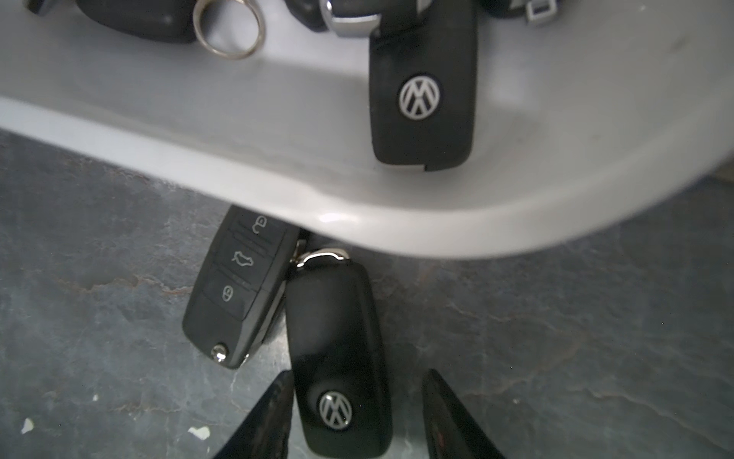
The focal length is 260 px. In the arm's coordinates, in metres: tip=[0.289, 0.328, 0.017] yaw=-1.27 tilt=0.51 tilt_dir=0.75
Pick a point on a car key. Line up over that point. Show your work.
Car key: at (337, 357)
Where the gripper would land: (361, 375)
Gap right in the picture ~ -0.007 m
Gap up in the picture ~ 0.008 m
Picture right, in the arm's axes = (cos(yaw), sin(yaw)) = (cos(-1.27), sin(-1.27)) = (0.296, -0.955)
Picture up, in the arm's axes = (-sin(yaw), cos(yaw)) = (0.955, 0.296)
Move = gap right * picture right + gap up * picture up = -0.007 * (0.296, -0.955) + 0.008 * (0.955, 0.296) = (0.006, 0.009) m
New position = tip + move = (0.289, 0.328) + (0.006, 0.009) = (0.295, 0.337) m
Distance to move = sqrt(0.006**2 + 0.009**2) = 0.011 m
Already lined up (within 0.02 m)? 0.011 < 0.02, so yes
